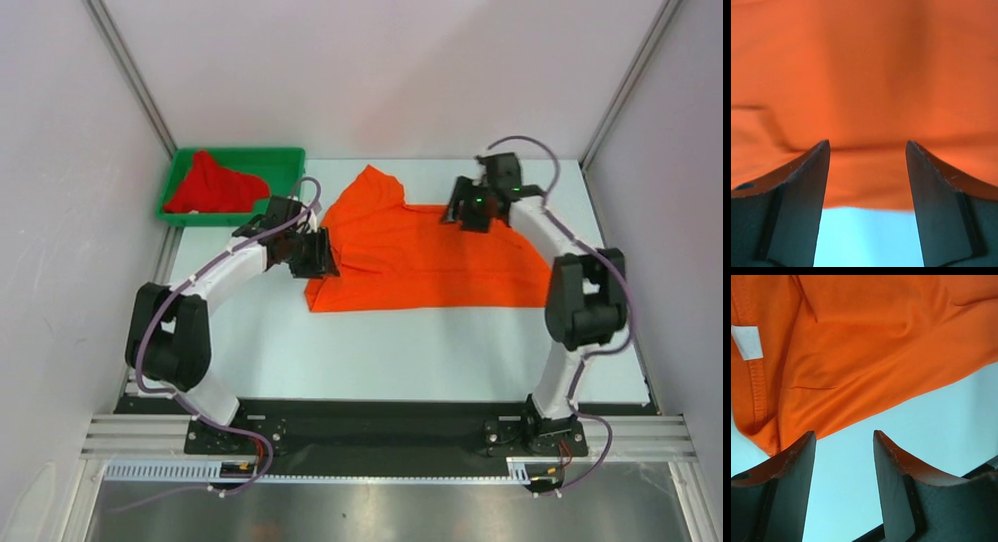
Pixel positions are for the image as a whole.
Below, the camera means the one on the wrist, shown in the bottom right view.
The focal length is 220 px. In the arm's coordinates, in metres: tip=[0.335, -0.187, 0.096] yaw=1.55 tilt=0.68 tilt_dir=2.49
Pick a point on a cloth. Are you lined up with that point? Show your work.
Cloth: pixel (877, 342)
Where the gripper would land if lowered straight down: (808, 403)
Offset right in the picture ≈ 0.078 m
Offset up in the picture ≈ 0.057 m
Picture right, in the arm's axes = (cos(yaw), sin(yaw)) = (cos(1.55), sin(1.55)) = (0.021, 1.000)
Picture up, in the arm's axes = (-sin(yaw), cos(yaw)) = (-1.000, 0.021)
Move = offset right × picture right + offset up × picture up = 0.078 × (0.021, 1.000) + 0.057 × (-1.000, 0.021) = (-0.055, 0.079) m
Target = tip + move = (0.335, -0.187) + (-0.055, 0.079) = (0.280, -0.108) m
Distance to move = √((-0.055)² + 0.079²) = 0.096 m
Lined up (within 0.02 m)? 0.096 ≥ 0.02, so no
